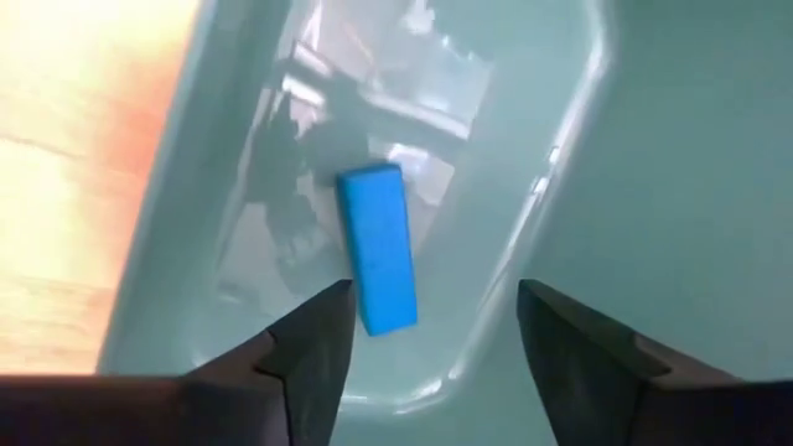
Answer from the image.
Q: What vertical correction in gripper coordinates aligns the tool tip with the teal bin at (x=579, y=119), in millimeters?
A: Move the gripper 34 millimeters up.
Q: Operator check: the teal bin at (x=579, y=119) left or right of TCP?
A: I'm going with right.
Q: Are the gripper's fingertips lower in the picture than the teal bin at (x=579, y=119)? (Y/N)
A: Y.
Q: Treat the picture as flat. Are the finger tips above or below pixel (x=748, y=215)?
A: The finger tips appear below pixel (x=748, y=215) in the picture.
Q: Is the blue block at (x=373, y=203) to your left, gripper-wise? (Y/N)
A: Y.
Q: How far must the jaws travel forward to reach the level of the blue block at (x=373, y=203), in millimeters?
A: It's 57 millimeters.
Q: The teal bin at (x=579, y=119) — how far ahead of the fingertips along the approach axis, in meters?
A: Something like 0.114 meters.
